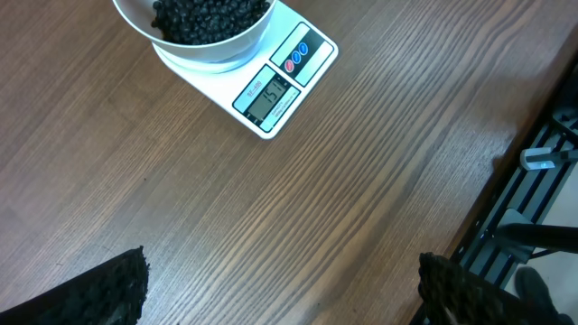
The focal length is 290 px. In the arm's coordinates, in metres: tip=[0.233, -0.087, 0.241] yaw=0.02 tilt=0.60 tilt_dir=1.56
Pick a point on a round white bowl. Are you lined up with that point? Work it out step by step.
Round white bowl: pixel (203, 52)
Going straight down, the gripper lands at: (283, 223)
Gap right in the image ≈ -0.078 m
Gap up in the image ≈ 0.163 m
Image right, in the arm's axes = (cos(yaw), sin(yaw)) = (cos(0.02), sin(0.02)) = (1.000, 0.020)
Image up, in the arm's axes = (-sin(yaw), cos(yaw)) = (-0.020, 1.000)
Move = gap right · image right + gap up · image up = -0.078 · (1.000, 0.020) + 0.163 · (-0.020, 1.000) = (-0.081, 0.161) m
New position = tip + move = (0.233, -0.087) + (-0.081, 0.161) = (0.152, 0.074) m
Distance to move = √((-0.081)² + 0.161²) = 0.180 m
Lined up (within 0.02 m)? 0.180 ≥ 0.02, so no
